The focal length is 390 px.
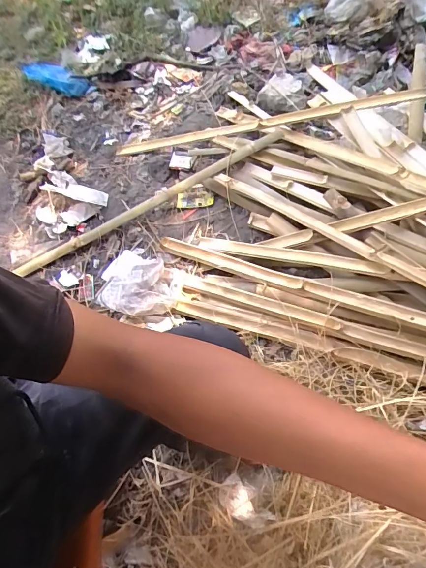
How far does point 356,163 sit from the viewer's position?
0.998 meters

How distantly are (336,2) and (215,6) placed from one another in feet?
1.380

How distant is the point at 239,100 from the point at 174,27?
1.317 ft

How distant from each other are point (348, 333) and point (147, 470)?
0.512 metres

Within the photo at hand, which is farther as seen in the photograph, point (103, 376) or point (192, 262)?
point (192, 262)

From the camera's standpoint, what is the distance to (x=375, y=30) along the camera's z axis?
130.4 centimetres

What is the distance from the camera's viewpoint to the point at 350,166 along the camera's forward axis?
3.281 ft

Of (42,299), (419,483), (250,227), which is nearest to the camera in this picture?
(419,483)

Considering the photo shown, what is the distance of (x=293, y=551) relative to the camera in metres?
0.687

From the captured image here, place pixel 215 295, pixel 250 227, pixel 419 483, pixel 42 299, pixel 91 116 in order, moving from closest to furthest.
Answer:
pixel 419 483
pixel 42 299
pixel 215 295
pixel 250 227
pixel 91 116

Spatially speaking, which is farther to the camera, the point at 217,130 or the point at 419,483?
the point at 217,130

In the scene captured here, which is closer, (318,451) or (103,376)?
(318,451)

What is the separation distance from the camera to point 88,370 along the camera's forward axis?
30.1cm

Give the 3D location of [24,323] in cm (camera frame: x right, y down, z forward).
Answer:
(-13.5, 2.8, 27.8)

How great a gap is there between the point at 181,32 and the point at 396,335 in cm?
125.2

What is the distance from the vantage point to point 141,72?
1310 mm

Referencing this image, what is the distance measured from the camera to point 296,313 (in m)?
0.880

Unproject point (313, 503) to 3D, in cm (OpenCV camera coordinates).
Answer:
(18.1, 39.8, 70.3)

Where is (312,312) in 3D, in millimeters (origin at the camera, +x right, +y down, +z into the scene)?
(223, 64, 869)

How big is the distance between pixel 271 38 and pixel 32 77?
32.29 inches

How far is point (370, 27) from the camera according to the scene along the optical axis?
1.310m

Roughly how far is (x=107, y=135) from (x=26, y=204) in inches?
13.26

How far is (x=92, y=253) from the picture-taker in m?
1.040
